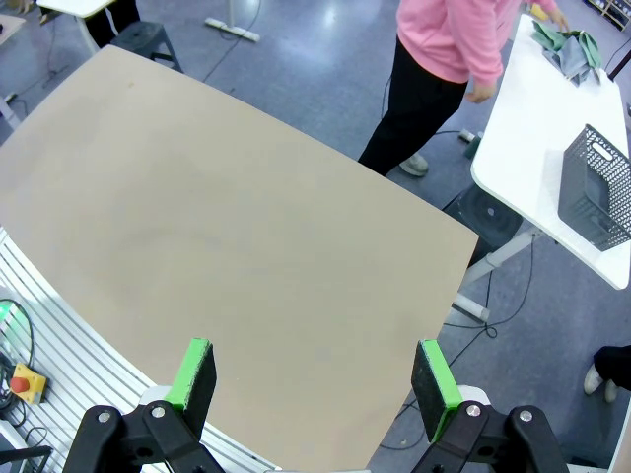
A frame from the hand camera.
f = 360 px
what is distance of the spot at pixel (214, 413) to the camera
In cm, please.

54.9 centimetres.

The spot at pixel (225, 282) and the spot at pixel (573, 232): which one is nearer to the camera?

The spot at pixel (225, 282).

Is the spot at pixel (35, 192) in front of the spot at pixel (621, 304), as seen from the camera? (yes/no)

Yes.

